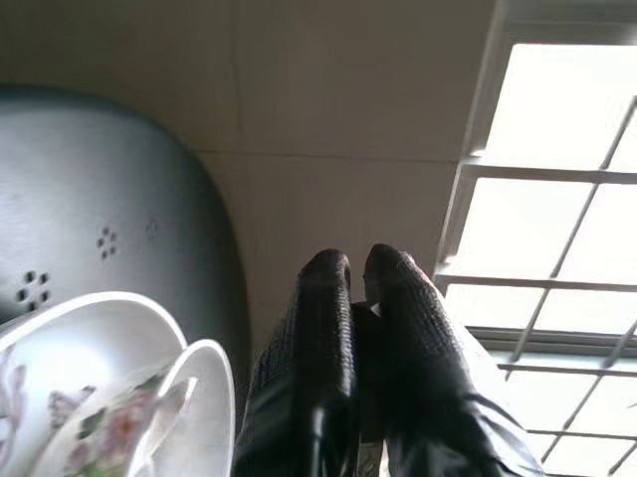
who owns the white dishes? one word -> Unknown
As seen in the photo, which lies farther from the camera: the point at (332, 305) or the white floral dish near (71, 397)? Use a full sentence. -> Given the point at (332, 305) and the white floral dish near (71, 397), the farther one from the lens is the white floral dish near (71, 397).
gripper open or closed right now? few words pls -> Nearly closed, small gap
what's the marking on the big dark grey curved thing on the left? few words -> Flower-like clusters of small dots
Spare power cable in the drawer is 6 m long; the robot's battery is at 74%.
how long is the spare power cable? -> The spare power cable is 6 m long.
